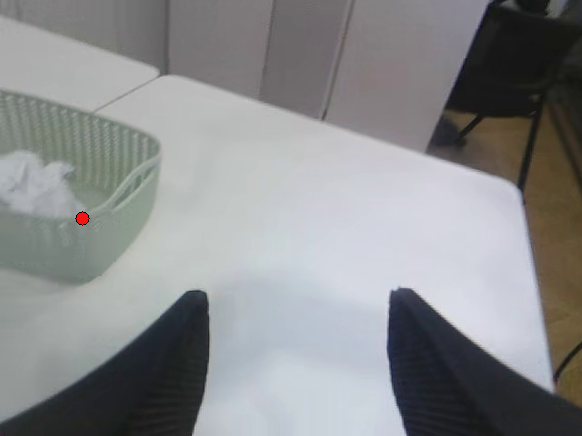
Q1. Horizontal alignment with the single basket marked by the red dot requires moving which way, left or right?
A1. left

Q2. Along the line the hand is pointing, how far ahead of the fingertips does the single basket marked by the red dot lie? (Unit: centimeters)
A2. 20 cm

